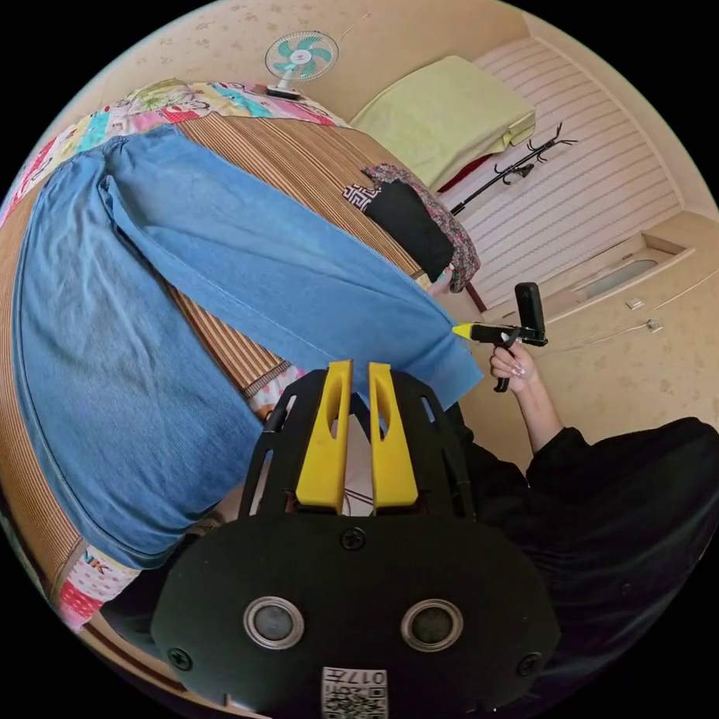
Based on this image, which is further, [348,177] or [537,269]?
[537,269]

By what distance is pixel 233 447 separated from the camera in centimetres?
19.2

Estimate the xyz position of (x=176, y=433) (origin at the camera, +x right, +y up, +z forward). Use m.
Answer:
(-0.173, -0.068, 0.159)

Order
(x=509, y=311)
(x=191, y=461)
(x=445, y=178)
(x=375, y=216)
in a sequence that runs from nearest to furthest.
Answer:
(x=191, y=461) → (x=375, y=216) → (x=445, y=178) → (x=509, y=311)

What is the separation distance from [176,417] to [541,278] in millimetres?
2723

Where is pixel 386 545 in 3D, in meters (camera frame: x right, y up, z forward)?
(0.007, -0.045, 0.042)

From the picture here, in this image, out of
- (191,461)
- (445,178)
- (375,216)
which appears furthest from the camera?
(445,178)

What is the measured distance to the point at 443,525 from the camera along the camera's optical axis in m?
0.046

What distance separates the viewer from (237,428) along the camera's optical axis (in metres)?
0.199

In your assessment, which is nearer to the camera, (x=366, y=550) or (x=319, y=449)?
(x=366, y=550)

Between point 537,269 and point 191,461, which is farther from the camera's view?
point 537,269

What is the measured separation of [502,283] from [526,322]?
7.441ft

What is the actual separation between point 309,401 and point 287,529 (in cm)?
5.6

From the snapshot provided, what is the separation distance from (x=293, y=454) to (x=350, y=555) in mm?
41

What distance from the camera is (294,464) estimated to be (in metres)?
0.069

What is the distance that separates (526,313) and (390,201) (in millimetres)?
434

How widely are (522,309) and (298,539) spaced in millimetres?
431

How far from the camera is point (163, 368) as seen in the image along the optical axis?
170 millimetres

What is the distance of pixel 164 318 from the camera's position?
0.182m

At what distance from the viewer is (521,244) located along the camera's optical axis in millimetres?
1646

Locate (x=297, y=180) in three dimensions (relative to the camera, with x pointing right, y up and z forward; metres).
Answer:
(-0.140, 0.403, 0.393)

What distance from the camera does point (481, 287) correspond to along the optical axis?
222.3cm

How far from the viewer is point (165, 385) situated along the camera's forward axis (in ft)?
0.547
